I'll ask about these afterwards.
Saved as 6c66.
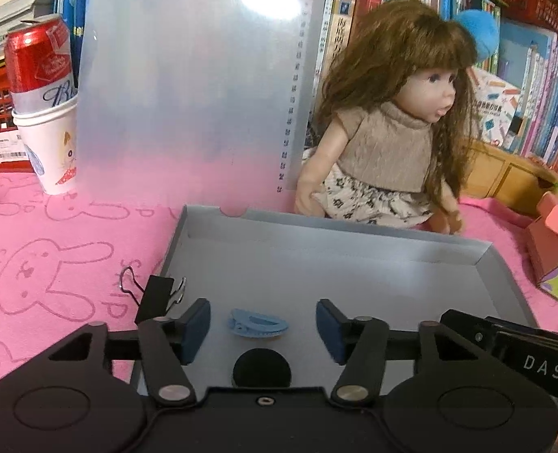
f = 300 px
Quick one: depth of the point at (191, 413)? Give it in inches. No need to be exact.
The camera sees the point at (191, 413) at a depth of 2 inches.
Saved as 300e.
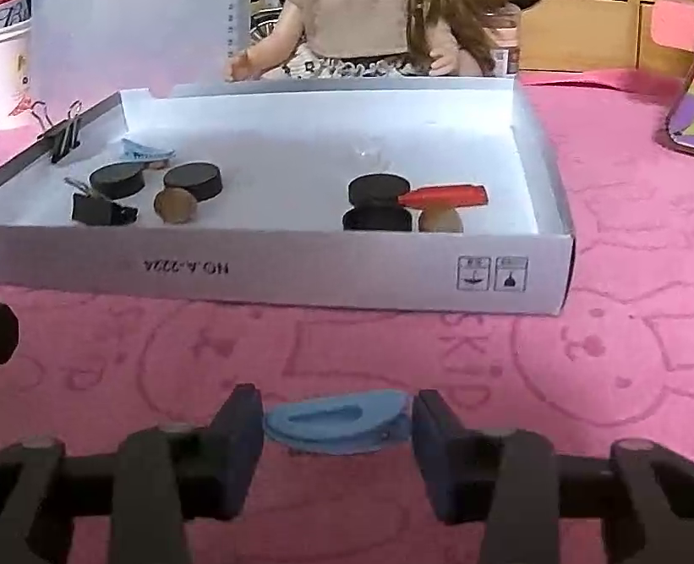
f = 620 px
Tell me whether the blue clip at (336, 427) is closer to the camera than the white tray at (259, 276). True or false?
true
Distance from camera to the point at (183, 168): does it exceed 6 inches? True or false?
true
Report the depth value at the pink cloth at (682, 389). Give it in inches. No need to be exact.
Along the camera's viewing axis, the pink cloth at (682, 389) is 8 inches out.
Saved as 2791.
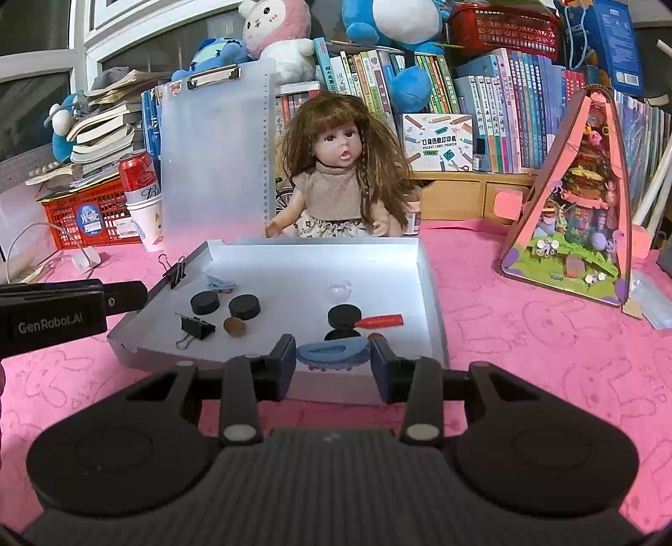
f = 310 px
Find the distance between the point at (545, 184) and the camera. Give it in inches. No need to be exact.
Seen from the camera, the point at (545, 184) lies at a depth of 11 inches.
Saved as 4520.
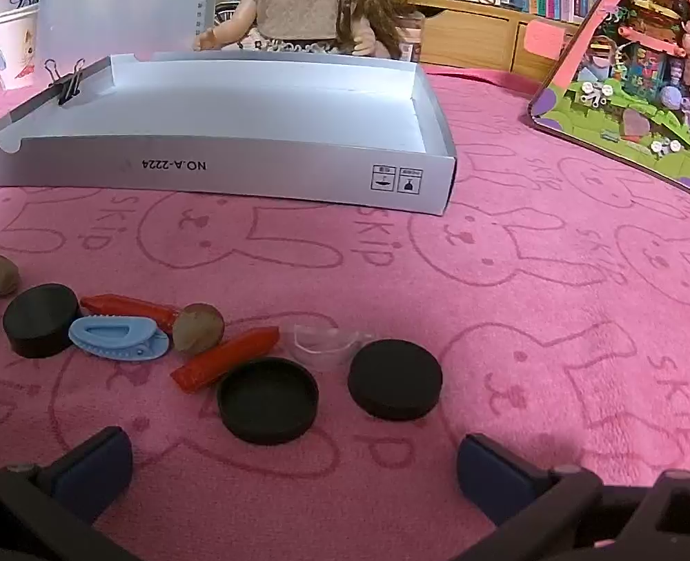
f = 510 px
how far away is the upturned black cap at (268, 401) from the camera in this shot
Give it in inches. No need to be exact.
Measured from the camera, the upturned black cap at (268, 401) is 7 inches away.
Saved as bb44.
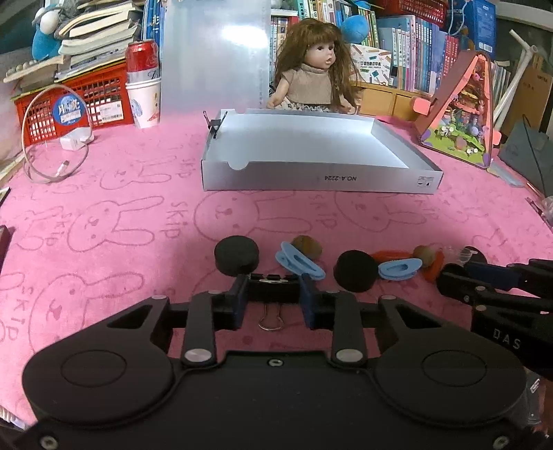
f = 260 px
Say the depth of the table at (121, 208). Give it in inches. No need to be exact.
The camera is separated from the table at (121, 208) by 9 inches.
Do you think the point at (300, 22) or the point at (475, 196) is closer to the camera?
Of the point at (475, 196) and the point at (300, 22), the one nearer the lens is the point at (475, 196).
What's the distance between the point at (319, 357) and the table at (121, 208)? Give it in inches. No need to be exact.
The segment joining the point at (319, 357) and the table at (121, 208) has a length of 10 inches.
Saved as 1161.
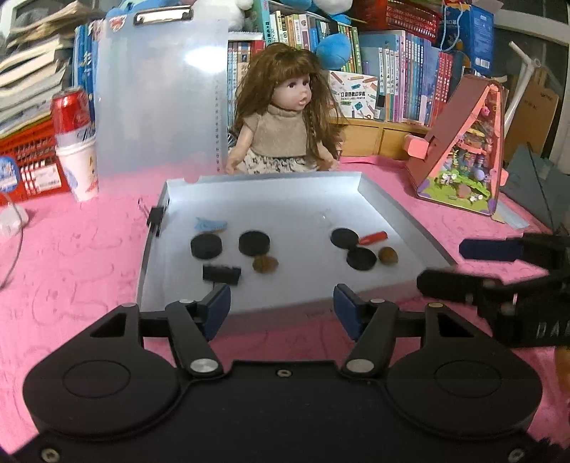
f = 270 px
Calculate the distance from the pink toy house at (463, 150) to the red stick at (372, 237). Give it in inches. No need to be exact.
As the crow flies, the pink toy house at (463, 150) to the red stick at (372, 237) is 10 inches.
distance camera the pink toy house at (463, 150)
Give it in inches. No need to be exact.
The pink toy house at (463, 150) has a depth from the camera of 15 inches.
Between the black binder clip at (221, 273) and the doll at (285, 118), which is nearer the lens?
For the doll at (285, 118) versus the black binder clip at (221, 273), closer to the camera is the black binder clip.
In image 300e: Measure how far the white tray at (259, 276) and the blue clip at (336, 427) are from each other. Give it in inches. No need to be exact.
Between the white tray at (259, 276) and the blue clip at (336, 427), the distance is 4 inches.
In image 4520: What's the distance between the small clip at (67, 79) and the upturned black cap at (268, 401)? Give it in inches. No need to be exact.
The upturned black cap at (268, 401) lies at a distance from the small clip at (67, 79) of about 14 inches.
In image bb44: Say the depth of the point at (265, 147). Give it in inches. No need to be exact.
Seen from the camera, the point at (265, 147) lies at a depth of 14 inches.
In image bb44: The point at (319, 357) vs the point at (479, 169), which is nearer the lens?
Measured from the camera, the closer of the point at (319, 357) and the point at (479, 169) is the point at (319, 357).
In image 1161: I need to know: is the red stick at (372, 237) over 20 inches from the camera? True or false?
false
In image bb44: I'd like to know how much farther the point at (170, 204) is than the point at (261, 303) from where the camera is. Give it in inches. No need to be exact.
The range offset of the point at (170, 204) beyond the point at (261, 303) is 3 inches.
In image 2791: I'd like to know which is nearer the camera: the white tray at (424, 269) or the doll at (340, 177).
Weighing the white tray at (424, 269) against the doll at (340, 177) for camera distance, the nearer is the white tray.
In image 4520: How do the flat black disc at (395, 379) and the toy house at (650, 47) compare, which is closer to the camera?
Of the flat black disc at (395, 379) and the toy house at (650, 47), nearest the camera position is the flat black disc.
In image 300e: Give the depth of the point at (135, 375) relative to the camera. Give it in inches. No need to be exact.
The range from the camera to the point at (135, 375) is 9 inches.
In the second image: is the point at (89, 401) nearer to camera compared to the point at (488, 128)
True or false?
true
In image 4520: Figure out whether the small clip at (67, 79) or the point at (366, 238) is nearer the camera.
Comparing how far the point at (366, 238) and the small clip at (67, 79) are from the camera, the nearer is the point at (366, 238).
